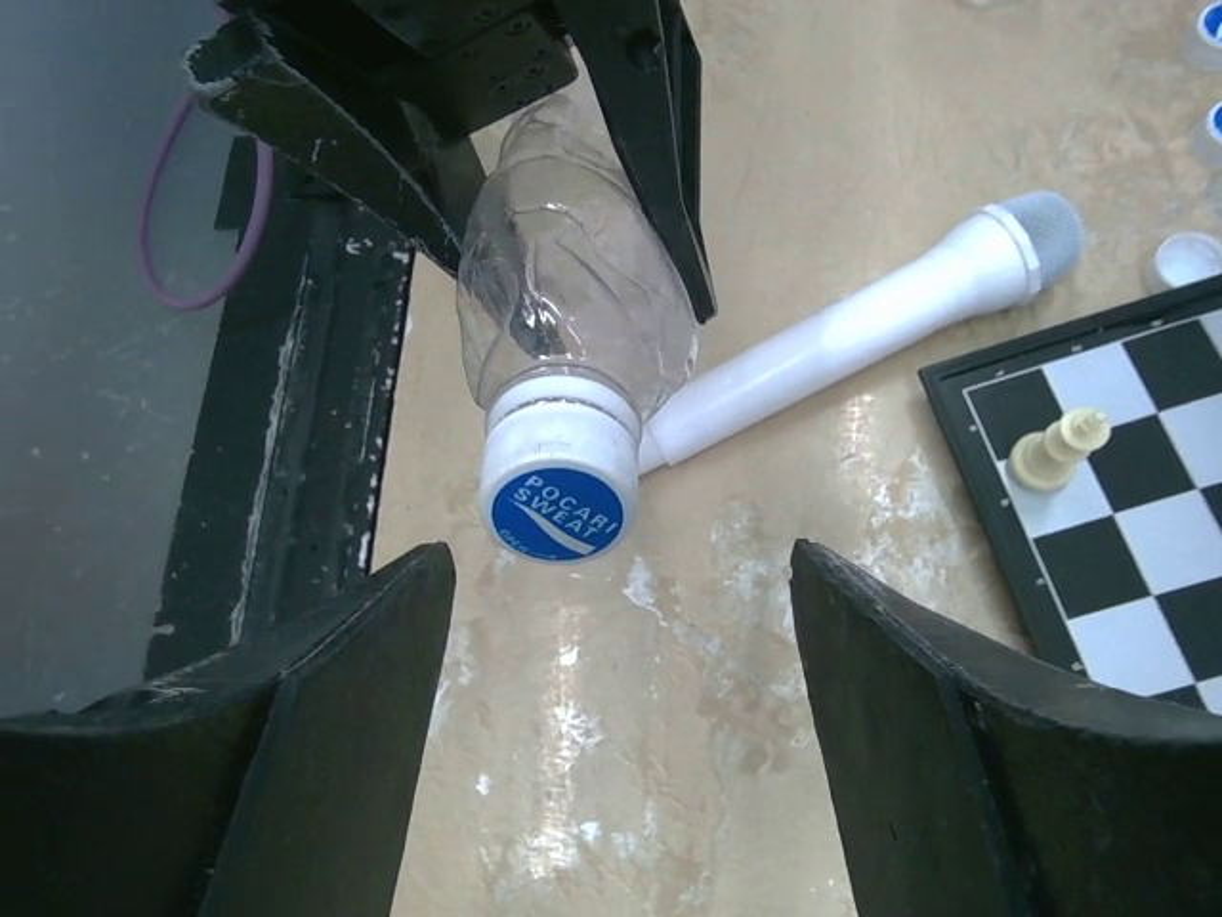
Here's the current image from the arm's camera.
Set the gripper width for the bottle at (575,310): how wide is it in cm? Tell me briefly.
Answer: Edge to edge, the bottle at (575,310) spans 5.6 centimeters.
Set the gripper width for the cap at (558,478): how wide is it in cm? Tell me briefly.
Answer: Edge to edge, the cap at (558,478) spans 2.8 centimeters.
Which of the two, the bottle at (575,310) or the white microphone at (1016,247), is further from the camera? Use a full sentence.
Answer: When the bottle at (575,310) and the white microphone at (1016,247) are compared by camera distance, the farther is the white microphone.
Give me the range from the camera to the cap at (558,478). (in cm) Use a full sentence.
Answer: Along the camera's viewing axis, the cap at (558,478) is 13.4 centimeters out.
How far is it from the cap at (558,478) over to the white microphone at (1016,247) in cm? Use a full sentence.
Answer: The distance from the cap at (558,478) to the white microphone at (1016,247) is 27.9 centimeters.
